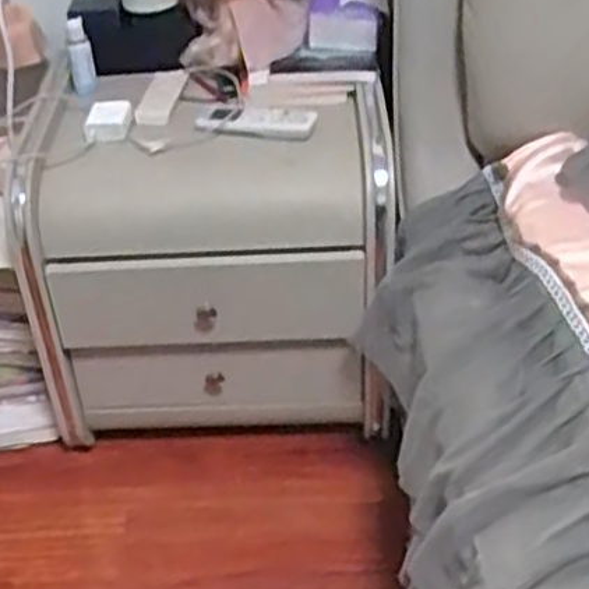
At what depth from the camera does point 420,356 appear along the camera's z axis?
3.499ft

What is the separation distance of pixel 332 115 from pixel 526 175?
26.8cm

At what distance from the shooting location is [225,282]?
1.15 metres

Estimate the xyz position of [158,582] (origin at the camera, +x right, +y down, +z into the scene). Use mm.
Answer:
(-175, 371, 1197)

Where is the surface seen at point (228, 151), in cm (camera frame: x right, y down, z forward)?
(-8.3, -17.9, 116.8)

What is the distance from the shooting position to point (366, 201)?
1.13 meters

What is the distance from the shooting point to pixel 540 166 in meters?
1.07

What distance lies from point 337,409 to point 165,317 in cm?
29.4

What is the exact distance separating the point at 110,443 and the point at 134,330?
23.3cm

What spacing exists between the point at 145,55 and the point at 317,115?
27.8 centimetres

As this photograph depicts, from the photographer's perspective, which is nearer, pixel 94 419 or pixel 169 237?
pixel 169 237

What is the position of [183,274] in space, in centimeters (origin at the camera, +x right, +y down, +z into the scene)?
(-13.6, -2.5, 113.7)

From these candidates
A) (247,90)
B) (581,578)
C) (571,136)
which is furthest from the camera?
(247,90)

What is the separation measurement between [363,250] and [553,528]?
1.494 feet

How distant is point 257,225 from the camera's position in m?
1.14

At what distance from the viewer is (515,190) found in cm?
106.9

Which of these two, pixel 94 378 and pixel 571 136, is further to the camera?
pixel 94 378

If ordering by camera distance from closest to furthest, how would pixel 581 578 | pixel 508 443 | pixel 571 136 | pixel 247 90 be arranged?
pixel 581 578, pixel 508 443, pixel 571 136, pixel 247 90

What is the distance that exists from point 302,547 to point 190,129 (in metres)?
0.56

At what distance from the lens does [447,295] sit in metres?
1.06

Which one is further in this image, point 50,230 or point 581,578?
point 50,230

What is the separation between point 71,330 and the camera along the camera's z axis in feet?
3.94

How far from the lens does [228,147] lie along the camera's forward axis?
1173 mm
